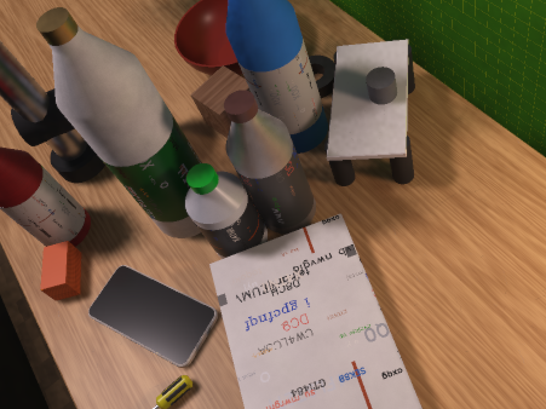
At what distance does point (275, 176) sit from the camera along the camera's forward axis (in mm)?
625

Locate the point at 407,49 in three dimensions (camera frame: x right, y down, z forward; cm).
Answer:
(16.1, -18.6, 73.2)

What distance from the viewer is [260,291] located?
658 millimetres

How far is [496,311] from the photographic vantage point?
610mm

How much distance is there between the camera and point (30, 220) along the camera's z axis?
729 mm

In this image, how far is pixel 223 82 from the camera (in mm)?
794

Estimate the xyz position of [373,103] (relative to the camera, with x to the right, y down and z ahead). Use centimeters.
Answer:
(11.5, -11.6, 70.2)

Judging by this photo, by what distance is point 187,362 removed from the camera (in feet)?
2.168

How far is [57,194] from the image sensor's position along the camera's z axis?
2.428 feet

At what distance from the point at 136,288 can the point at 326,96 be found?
34.7cm

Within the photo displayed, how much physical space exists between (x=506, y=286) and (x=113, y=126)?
41.9cm

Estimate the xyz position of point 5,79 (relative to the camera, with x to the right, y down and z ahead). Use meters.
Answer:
(-0.299, -0.140, 0.694)

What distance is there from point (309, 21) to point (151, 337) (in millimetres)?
504

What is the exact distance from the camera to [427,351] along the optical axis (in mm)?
607

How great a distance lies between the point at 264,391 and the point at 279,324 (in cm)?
6.8

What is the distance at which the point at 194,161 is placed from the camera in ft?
2.270
